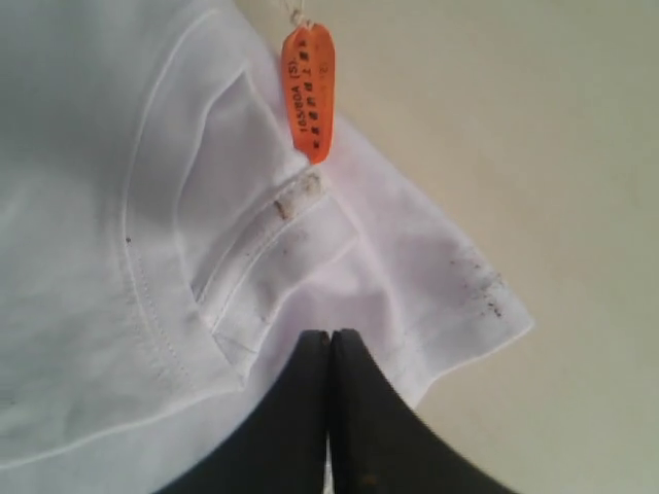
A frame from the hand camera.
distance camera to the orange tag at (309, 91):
6.8 in.
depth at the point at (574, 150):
8.1 in.
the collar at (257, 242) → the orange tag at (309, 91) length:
2.2 in.
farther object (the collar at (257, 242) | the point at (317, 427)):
The collar at (257, 242).
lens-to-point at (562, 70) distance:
8.3 in.
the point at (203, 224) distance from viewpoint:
7.0 in.
